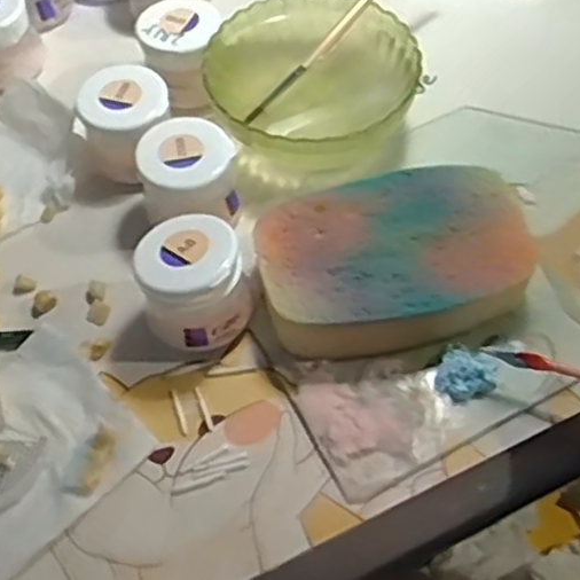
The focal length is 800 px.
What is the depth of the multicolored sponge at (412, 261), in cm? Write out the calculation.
Opposite edges: (265, 299), (531, 233)
Actual size ≈ 14.0 cm
Size in pixels = √((531 - 265)² + (299 - 233)²) = 274 px
Distance from the camera = focal length × actual size / size in pixels = 800 × 14.0 / 274 = 40.9 cm
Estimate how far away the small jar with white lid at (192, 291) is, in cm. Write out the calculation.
Opposite edges: (192, 214), (192, 351)
Actual size ≈ 6.8 cm
Size in pixels = 351 - 214 = 137 px
Distance from the camera = focal length × actual size / size in pixels = 800 × 6.8 / 137 = 39.7 cm
